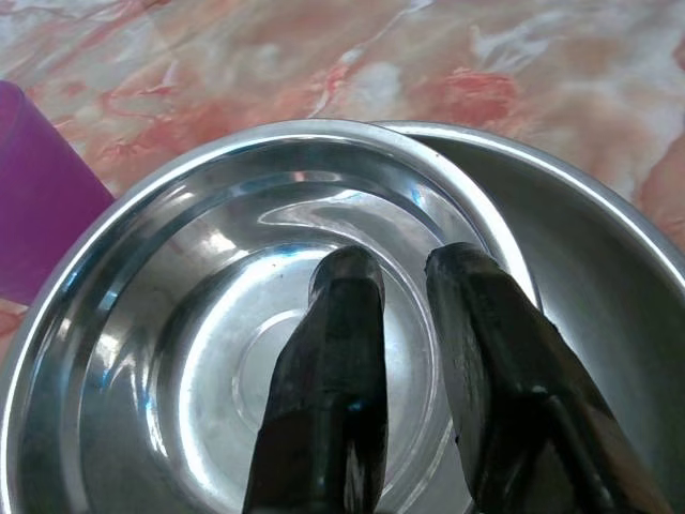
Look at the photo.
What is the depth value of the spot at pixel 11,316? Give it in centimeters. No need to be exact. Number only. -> 19
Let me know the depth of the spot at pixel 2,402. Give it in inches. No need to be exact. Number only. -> 5
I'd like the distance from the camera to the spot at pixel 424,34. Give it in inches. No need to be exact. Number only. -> 10
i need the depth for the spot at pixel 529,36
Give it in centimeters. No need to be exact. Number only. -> 22
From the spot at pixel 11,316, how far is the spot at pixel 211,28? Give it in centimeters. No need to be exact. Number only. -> 23
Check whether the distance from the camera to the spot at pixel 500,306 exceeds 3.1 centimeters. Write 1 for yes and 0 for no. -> 1
